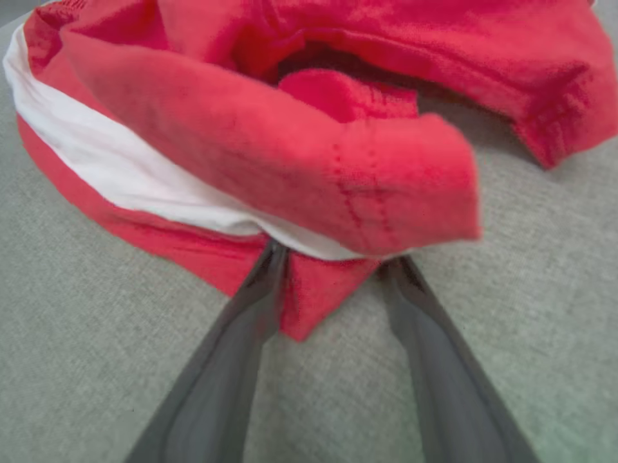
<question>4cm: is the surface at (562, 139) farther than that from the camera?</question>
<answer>yes</answer>
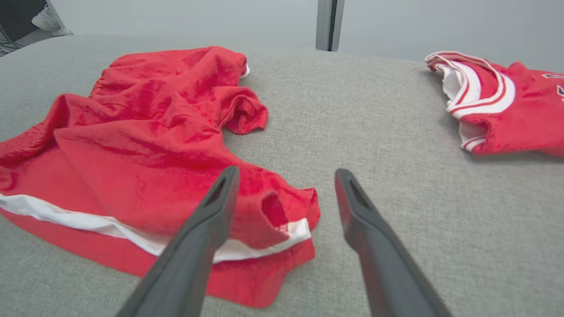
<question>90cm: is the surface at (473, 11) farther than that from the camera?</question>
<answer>no</answer>
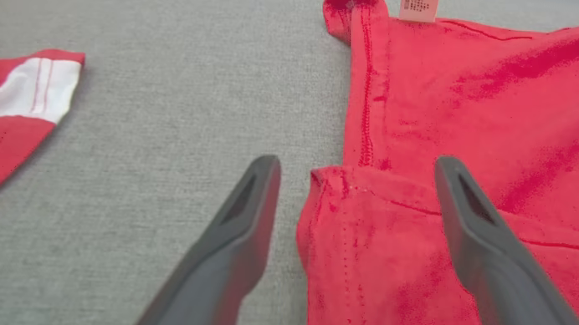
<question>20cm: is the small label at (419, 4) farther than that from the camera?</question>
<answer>yes</answer>
